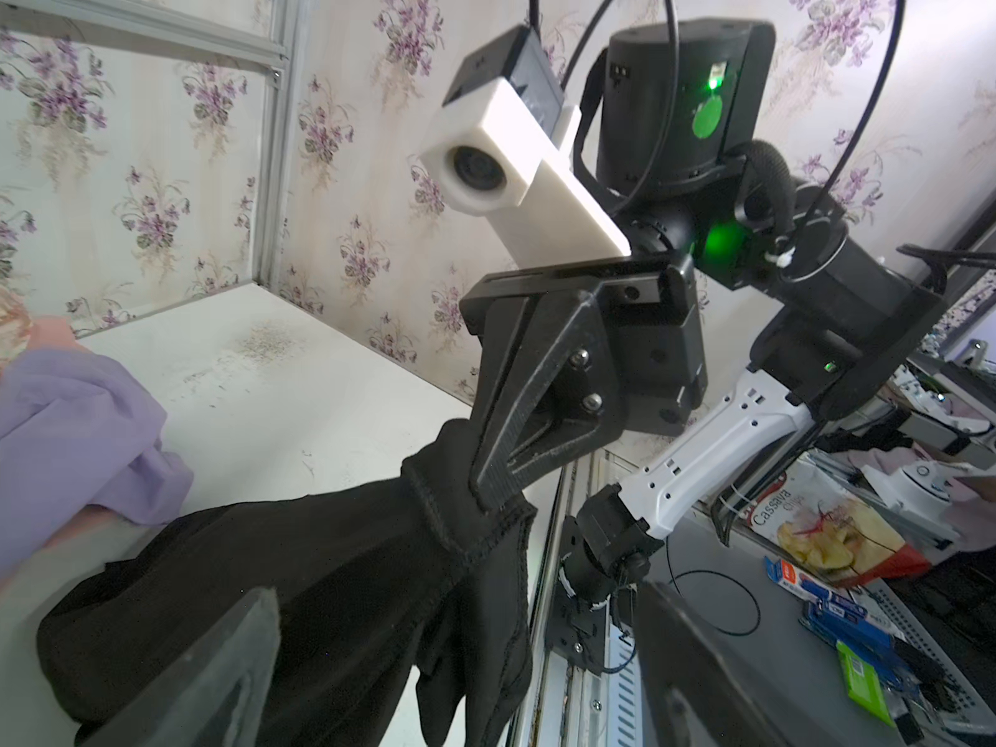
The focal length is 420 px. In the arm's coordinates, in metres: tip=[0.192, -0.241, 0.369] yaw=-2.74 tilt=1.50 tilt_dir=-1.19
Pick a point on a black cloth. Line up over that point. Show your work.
Black cloth: at (396, 571)
Where the gripper would land: below the image
Offset right in the image ≈ -0.007 m
Offset up in the image ≈ 0.039 m
Image right, in the arm's axes = (cos(yaw), sin(yaw)) = (cos(-2.74), sin(-2.74)) = (-0.920, -0.391)
Image up, in the arm's axes = (-sin(yaw), cos(yaw)) = (0.391, -0.920)
Move = offset right * image right + offset up * image up = -0.007 * (-0.920, -0.391) + 0.039 * (0.391, -0.920) = (0.022, -0.033) m
Goal = tip + move = (0.192, -0.241) + (0.022, -0.033) = (0.214, -0.274) m
Distance to move = sqrt(0.022^2 + (-0.033)^2) = 0.040 m
Lined up before moving (within 0.02 m)? 0.040 >= 0.02, so no
